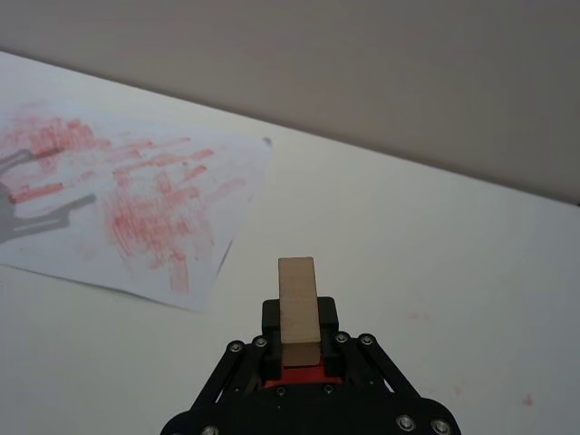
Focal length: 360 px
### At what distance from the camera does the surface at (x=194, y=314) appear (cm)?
24.9 centimetres

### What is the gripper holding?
A light wooden block

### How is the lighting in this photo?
The lighting is fairly dim and soft, with a shadow falling across the left side.

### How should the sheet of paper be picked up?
Gently by an edge, without creasing it

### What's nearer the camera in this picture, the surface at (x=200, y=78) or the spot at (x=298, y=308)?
the spot at (x=298, y=308)

